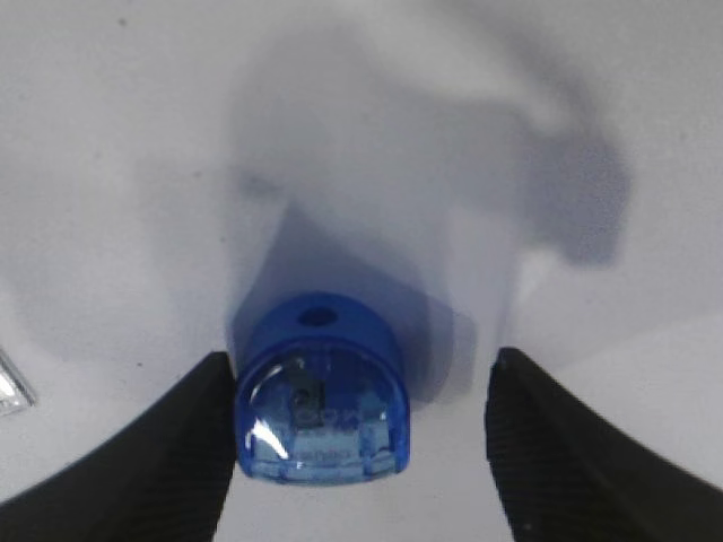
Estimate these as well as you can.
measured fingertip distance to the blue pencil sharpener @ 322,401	1.5 cm.
